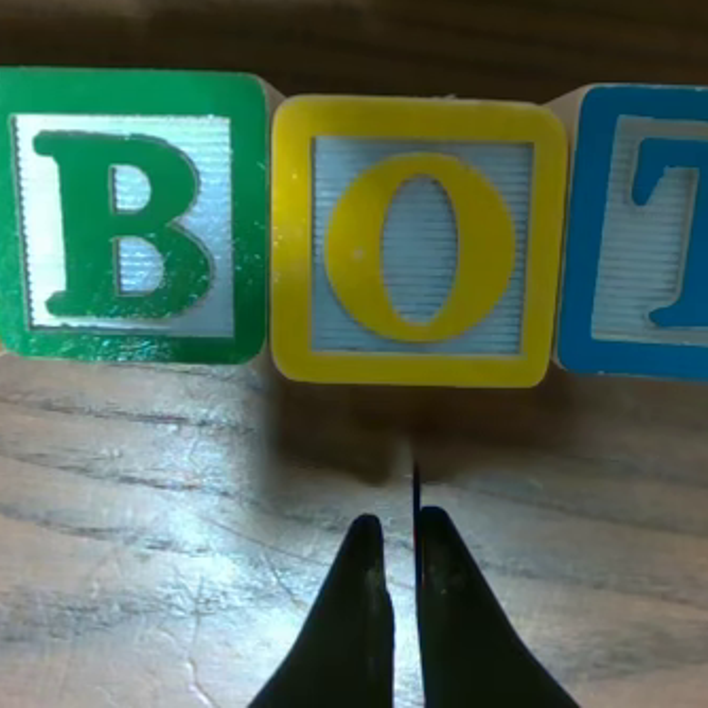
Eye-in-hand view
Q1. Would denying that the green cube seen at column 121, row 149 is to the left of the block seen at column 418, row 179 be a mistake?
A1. Yes

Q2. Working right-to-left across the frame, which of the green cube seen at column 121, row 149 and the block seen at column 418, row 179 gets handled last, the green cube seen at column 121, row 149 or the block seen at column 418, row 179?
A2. The green cube

